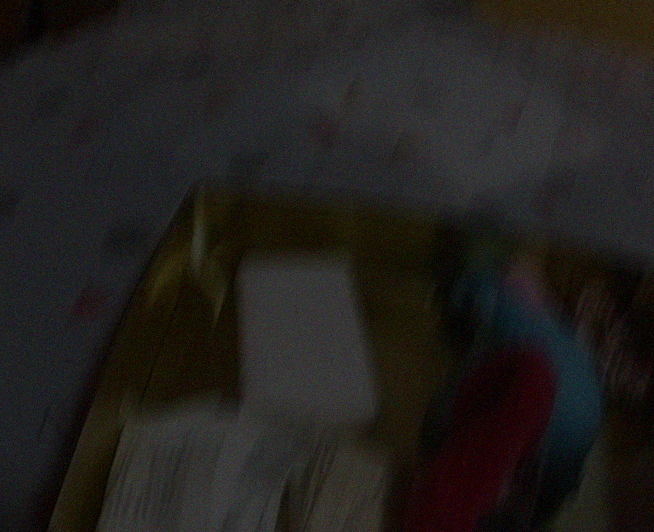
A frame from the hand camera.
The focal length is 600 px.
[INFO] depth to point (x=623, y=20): 0.878 m
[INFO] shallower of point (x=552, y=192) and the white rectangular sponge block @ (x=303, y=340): the white rectangular sponge block @ (x=303, y=340)
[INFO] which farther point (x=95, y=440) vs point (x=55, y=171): point (x=55, y=171)
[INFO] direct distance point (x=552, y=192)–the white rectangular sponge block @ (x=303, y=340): 0.321 m
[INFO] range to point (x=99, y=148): 0.429 m
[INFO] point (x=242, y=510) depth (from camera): 0.183 m
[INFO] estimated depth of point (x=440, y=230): 0.326 m
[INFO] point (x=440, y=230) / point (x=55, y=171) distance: 0.275 m
